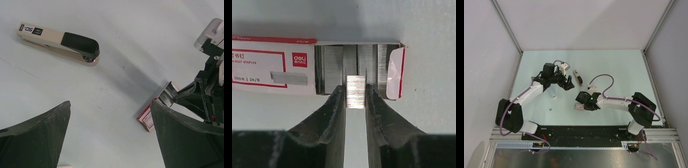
* **lens-to-staple box near (268, 66) distance (meters):** 0.17
* **estimated depth of the surface at (430, 50) (meters):** 0.15
* **the surface at (257, 84) depth from viewpoint (meters):** 0.17
* **the surface at (438, 128) camera range (meters):** 0.18
* **greater camera distance (the surface at (315, 102), the surface at (351, 31)):** surface at (315, 102)
* **the surface at (252, 36)-the surface at (254, 126) closer to camera:** surface at (252, 36)
* **distance the surface at (430, 50) to the staple box near (268, 66) (meters):** 0.11
